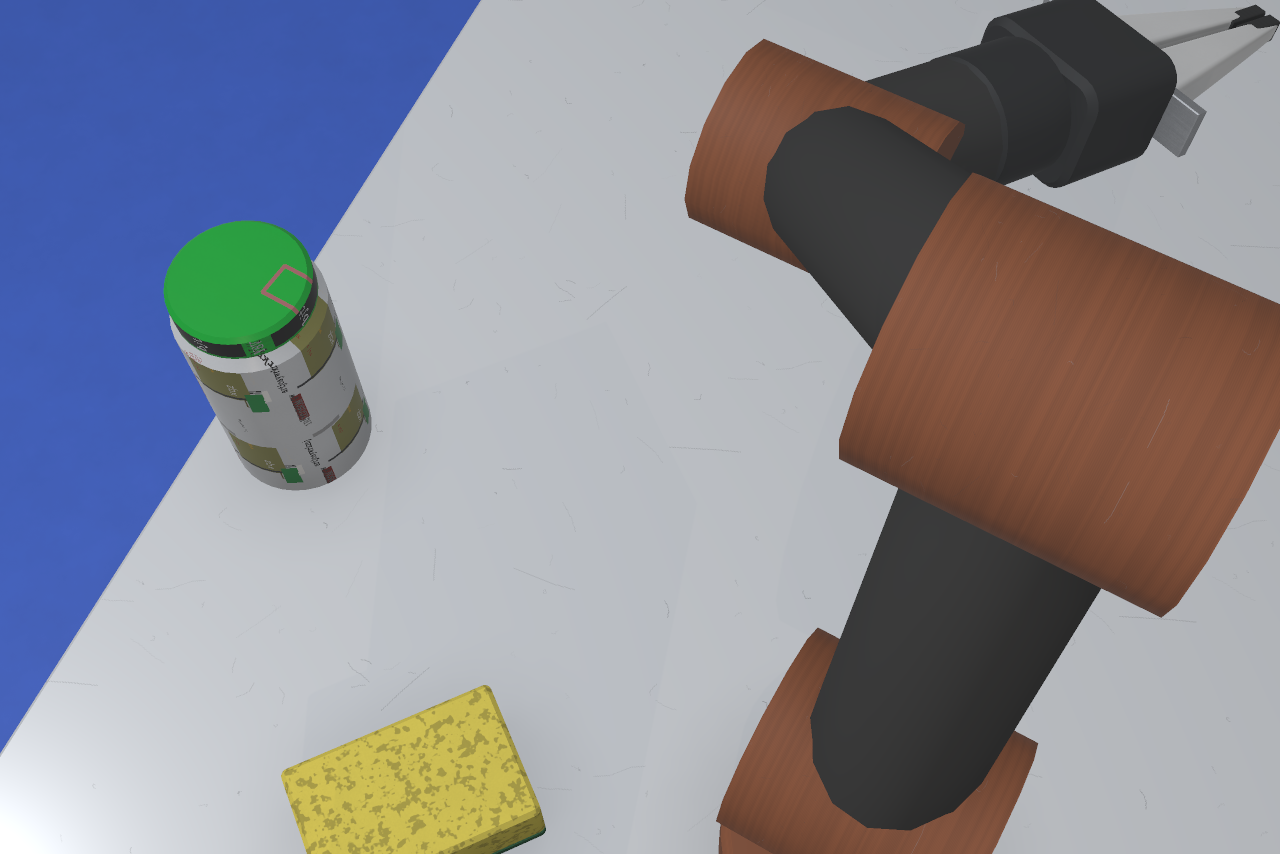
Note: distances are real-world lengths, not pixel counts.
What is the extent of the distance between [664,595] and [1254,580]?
0.884 ft

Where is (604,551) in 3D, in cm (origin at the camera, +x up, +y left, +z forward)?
(-5.8, 1.6, 70.2)

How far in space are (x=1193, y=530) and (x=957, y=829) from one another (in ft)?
0.644

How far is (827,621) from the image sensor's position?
2.247ft

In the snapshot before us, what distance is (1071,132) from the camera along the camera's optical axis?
64.8 cm

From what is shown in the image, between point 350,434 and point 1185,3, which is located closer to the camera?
point 350,434

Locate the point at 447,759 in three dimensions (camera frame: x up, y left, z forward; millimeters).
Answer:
(-136, 79, 619)

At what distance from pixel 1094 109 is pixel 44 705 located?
0.523 metres

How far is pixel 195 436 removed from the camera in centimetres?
177.9

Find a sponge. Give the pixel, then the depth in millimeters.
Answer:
(419,787), 614 millimeters

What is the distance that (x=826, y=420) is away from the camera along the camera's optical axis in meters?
0.733

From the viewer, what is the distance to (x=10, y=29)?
2.081 m

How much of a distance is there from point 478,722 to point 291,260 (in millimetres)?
204

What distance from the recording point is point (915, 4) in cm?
85.9

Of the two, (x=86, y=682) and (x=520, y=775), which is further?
(x=86, y=682)

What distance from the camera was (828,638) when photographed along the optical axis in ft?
1.772

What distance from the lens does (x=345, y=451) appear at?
2.305ft

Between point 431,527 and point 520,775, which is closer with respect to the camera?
point 520,775
